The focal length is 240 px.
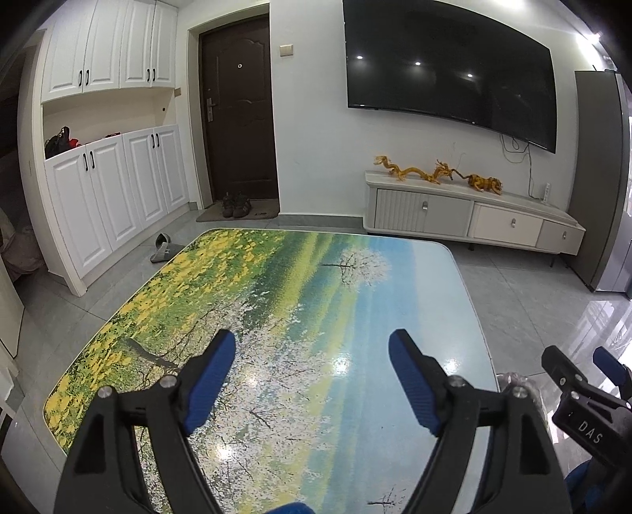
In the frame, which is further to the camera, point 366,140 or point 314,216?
point 314,216

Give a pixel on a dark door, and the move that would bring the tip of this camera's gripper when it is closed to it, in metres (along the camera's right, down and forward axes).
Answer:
(237,111), offset (-0.725, -1.529, 1.780)

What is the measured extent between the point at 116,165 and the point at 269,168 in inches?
55.28

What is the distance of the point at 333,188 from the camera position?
1555 millimetres

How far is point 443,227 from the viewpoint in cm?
123.8

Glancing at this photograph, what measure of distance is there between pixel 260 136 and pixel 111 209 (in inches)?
57.63

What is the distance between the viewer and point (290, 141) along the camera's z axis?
1438 mm

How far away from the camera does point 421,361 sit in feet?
0.26

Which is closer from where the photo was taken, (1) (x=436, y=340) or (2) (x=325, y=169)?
(1) (x=436, y=340)

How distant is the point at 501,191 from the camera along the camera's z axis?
4.085ft

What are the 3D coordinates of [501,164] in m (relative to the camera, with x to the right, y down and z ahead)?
(1.292, -0.700, 1.176)

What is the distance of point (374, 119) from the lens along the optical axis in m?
1.25

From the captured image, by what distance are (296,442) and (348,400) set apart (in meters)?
0.07

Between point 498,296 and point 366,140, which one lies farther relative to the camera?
point 366,140

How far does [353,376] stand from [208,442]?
16.8 centimetres

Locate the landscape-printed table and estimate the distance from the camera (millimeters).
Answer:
(277,301), 353 millimeters

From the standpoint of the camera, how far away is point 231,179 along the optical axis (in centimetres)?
229.7

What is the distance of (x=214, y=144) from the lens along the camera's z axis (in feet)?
6.97

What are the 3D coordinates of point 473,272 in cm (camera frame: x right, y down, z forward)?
(92.0, 3.2, 117.2)
